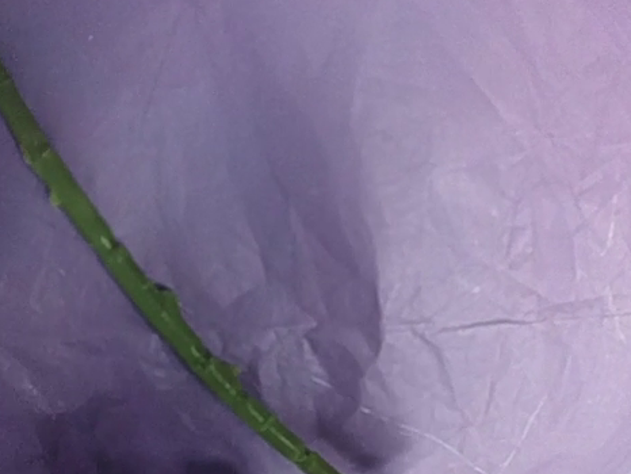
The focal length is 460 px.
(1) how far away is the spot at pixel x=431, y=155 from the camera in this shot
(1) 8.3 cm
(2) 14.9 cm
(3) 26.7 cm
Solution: 1
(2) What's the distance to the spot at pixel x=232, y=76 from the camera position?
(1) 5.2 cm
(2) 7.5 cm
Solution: 2
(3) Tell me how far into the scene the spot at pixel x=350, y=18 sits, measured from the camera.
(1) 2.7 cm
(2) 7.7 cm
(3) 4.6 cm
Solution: 2
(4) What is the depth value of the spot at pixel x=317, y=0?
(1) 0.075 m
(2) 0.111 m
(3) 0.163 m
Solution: 1
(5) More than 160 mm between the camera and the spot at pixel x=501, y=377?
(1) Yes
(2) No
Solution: 2
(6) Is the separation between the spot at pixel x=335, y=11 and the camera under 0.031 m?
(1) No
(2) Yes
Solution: 1
